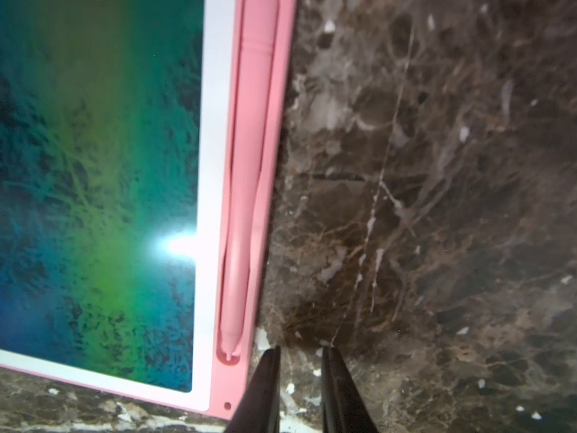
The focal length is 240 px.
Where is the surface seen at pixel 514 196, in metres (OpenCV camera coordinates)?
(0.073, -0.006, 0.075)

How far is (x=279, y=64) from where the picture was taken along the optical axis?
0.234 feet

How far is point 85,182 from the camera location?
0.287ft

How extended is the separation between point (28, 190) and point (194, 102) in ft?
0.230

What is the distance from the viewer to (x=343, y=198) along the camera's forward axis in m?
0.083

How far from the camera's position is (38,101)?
81 mm

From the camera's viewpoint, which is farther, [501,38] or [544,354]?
[544,354]

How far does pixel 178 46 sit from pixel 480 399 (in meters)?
0.166

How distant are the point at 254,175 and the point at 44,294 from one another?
10.3 cm

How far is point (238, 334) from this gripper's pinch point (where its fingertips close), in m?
0.027

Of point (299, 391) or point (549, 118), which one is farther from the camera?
point (299, 391)

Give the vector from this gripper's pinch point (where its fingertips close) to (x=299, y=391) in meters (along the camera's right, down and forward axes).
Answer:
(0.000, 0.023, 0.016)

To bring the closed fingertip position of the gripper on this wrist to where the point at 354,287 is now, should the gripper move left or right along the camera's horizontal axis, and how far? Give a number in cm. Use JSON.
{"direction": "right", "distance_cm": 2.0}

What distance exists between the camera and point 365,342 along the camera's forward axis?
9.8 centimetres

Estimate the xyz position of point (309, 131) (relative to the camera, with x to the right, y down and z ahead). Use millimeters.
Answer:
(7, -25, 78)

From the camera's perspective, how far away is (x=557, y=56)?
64 mm

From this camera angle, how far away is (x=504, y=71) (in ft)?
0.218

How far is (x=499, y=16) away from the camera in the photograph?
6.3 cm

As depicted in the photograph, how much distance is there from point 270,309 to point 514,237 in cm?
9.1

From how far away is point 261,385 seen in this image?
72 mm

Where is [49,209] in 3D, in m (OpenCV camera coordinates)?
(-0.087, -0.002, 0.093)

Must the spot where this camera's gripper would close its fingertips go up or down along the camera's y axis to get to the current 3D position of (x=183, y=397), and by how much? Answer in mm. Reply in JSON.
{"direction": "down", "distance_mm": 27}

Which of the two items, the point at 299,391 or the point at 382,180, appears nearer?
the point at 382,180

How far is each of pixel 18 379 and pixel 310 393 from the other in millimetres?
153

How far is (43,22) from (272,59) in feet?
0.221
